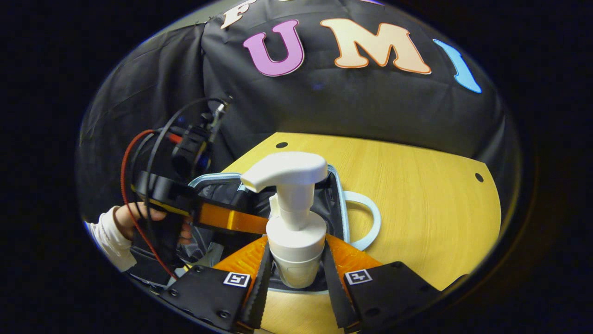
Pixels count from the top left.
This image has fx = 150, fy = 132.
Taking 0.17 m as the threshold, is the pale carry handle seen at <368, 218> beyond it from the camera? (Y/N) Y
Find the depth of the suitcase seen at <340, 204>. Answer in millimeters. 264 mm
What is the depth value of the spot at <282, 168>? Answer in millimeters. 68 mm
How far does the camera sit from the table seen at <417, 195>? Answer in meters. 0.294 m
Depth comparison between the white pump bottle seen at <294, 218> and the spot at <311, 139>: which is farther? the spot at <311, 139>
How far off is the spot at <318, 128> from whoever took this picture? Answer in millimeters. 613 mm
